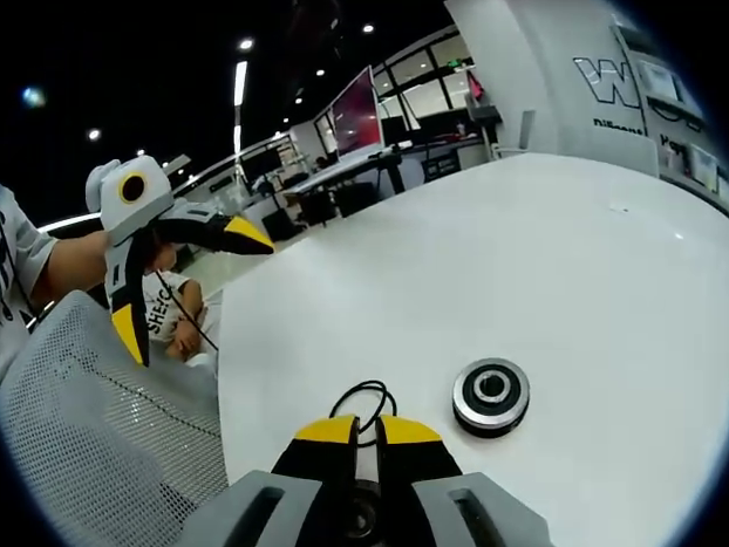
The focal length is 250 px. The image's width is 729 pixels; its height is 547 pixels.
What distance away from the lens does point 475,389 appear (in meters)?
0.105

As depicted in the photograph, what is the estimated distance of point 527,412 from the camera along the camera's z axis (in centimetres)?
9.7

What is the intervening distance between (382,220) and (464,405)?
37.0 cm

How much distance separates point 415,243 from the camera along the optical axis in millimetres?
316

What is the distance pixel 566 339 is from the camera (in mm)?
123

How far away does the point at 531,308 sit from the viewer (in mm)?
159

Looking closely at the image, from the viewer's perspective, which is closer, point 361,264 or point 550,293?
point 550,293

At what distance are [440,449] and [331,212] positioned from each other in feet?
10.275

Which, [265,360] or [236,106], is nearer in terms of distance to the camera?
[265,360]

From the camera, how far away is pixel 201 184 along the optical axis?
154.81 inches

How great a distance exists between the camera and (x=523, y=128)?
158.4cm

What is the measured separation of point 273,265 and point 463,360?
1.223 feet

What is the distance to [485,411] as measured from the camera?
0.094m

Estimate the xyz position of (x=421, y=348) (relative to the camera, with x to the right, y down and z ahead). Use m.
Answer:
(0.040, 0.053, 0.167)

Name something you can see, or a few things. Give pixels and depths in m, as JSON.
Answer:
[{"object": "red-lit monitor", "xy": [355, 111], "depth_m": 0.600}]

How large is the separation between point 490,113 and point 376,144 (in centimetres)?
215.4

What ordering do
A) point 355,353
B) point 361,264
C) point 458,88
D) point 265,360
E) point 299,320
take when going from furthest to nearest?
point 458,88 → point 361,264 → point 299,320 → point 265,360 → point 355,353

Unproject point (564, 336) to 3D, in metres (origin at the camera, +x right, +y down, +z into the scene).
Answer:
(0.137, 0.040, 0.126)
